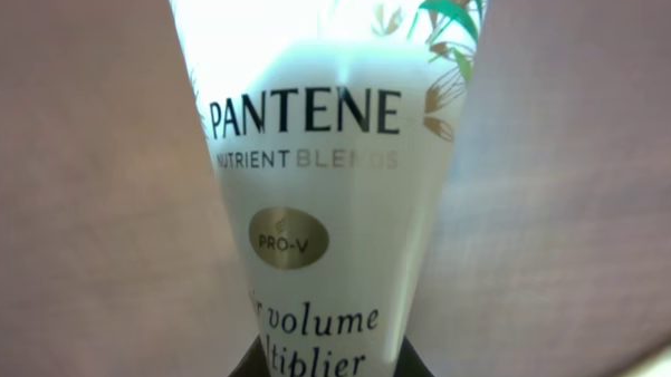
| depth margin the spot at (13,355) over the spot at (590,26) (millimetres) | 30 |
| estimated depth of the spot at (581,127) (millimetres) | 170 |
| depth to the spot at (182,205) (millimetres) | 194 |
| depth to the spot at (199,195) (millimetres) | 193 |
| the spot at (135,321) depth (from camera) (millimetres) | 194 |
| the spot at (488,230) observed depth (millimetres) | 173 |
